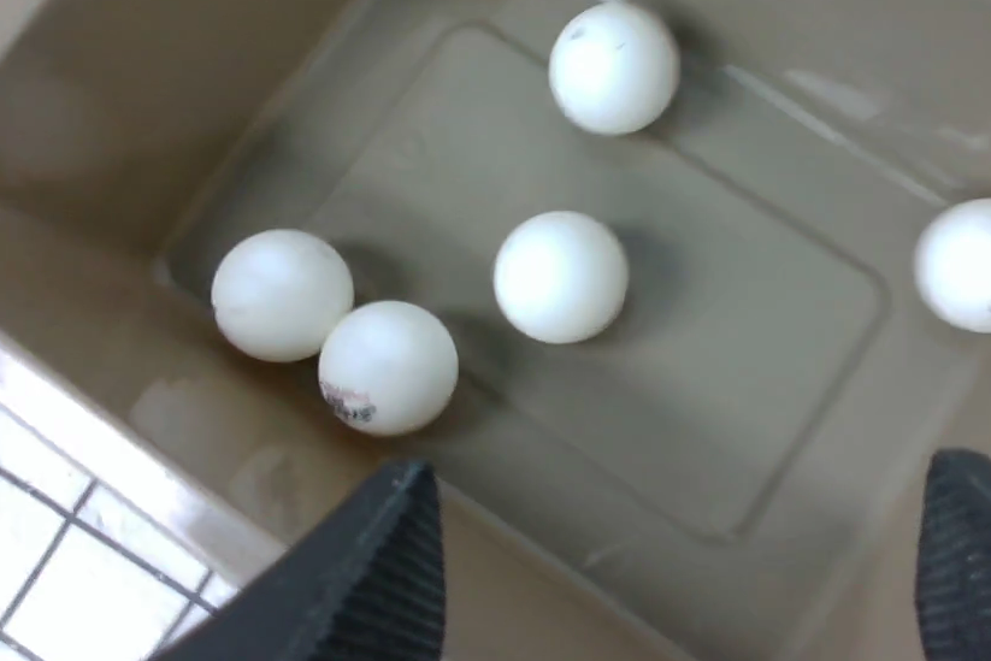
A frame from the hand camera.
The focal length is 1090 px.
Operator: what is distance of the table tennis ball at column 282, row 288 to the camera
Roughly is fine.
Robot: 11in
